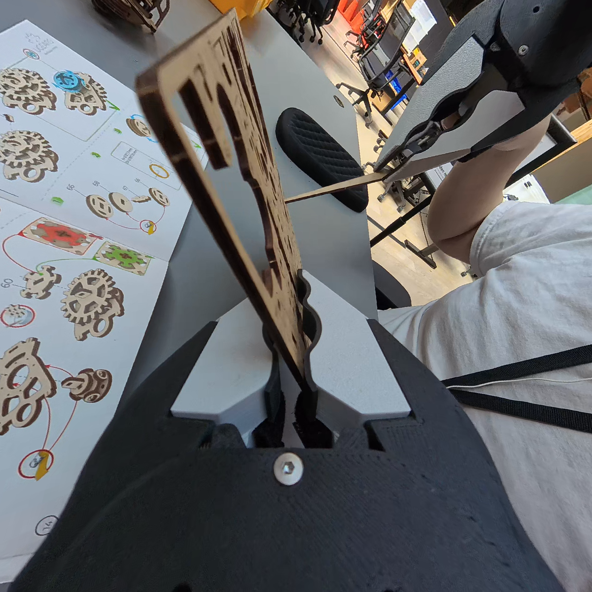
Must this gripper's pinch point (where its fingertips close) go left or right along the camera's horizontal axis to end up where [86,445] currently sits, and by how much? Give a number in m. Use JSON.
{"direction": "left", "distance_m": 0.092}

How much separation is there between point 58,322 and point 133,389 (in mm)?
49

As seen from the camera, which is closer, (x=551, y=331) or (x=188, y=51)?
(x=188, y=51)

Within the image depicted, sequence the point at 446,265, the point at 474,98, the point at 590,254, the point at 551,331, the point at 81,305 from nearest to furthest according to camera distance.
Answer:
the point at 81,305
the point at 474,98
the point at 551,331
the point at 590,254
the point at 446,265

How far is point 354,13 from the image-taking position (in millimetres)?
4410

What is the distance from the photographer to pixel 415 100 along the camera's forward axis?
0.193m

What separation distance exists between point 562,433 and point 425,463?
0.250 meters

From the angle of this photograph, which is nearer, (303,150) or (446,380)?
(446,380)

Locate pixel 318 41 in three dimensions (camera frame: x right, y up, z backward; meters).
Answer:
(0.303, 3.490, -3.409)

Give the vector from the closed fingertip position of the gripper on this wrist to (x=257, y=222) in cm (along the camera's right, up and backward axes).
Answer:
(-3.8, 5.9, -9.6)

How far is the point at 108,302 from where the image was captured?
128 mm

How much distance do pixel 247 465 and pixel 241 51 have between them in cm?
13.7

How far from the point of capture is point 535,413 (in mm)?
216

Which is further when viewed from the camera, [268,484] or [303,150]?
[303,150]

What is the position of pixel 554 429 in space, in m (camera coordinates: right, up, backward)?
(0.213, -0.110, -0.205)

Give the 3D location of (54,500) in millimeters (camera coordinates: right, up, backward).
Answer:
(-97, -83, -100)

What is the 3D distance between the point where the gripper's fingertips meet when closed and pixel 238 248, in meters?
0.103

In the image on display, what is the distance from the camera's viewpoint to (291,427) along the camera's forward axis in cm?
18.3

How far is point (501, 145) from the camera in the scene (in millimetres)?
237

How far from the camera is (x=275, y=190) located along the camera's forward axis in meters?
0.116

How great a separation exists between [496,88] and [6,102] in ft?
1.114

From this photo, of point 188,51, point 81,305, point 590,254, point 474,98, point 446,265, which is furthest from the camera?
point 446,265

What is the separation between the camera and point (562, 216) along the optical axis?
1.016 feet

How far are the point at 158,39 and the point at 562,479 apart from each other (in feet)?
1.814

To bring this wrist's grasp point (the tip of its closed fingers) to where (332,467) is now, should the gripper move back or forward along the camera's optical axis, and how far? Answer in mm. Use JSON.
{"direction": "back", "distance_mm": 103}

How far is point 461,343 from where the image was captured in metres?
0.289

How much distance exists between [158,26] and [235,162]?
181 millimetres
